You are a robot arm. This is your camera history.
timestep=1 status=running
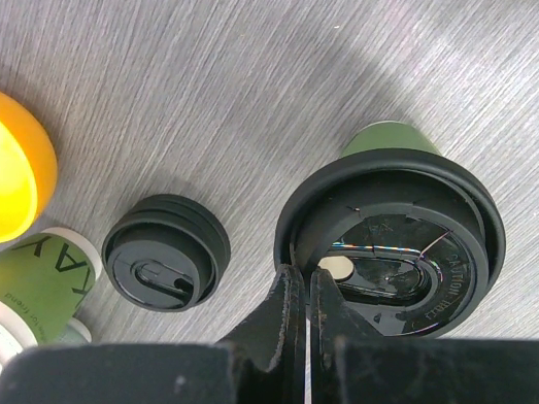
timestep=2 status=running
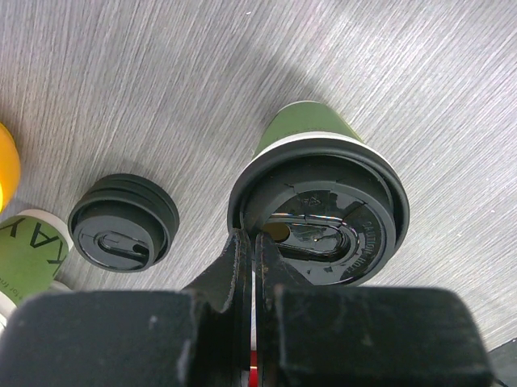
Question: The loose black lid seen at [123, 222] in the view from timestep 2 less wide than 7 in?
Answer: Yep.

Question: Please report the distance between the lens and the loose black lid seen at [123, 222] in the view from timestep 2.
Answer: Roughly 10.1 in.

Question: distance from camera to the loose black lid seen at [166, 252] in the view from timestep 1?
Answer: Roughly 11.1 in.

